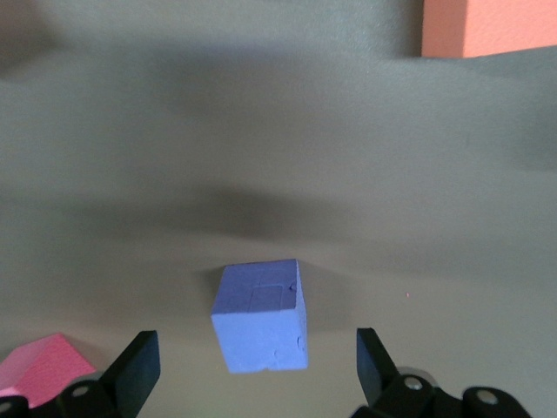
Query: Along the approach direction, how far is the purple block past the fingertips? Use centimetres. Round it. Tell me briefly.
Result: 6 cm from the fingertips.
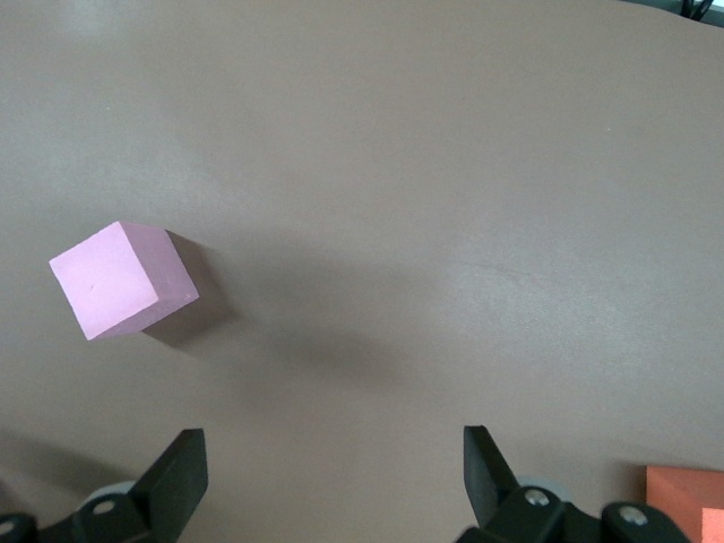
Query: Along the approach direction, how far is the orange block past the fingertips? Use centimetres. Round it. Tell me briefly.
Result: 9 cm from the fingertips.
